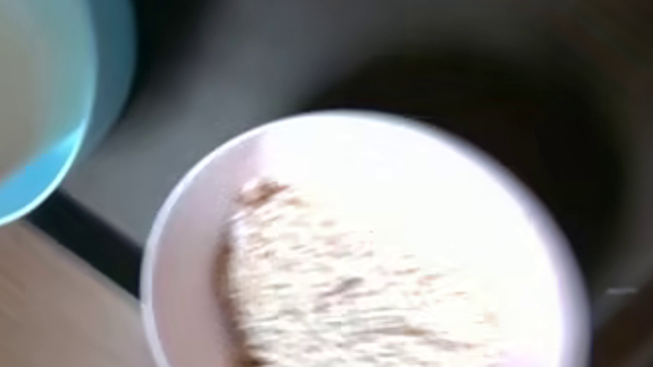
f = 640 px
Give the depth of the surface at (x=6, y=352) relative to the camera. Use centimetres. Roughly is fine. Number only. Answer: 27
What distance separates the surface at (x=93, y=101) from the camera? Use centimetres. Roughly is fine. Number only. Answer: 18
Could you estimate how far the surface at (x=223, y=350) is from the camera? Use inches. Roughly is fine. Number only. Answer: 8
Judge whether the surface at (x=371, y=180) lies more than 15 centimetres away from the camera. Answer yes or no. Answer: yes
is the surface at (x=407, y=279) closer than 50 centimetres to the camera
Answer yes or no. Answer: yes
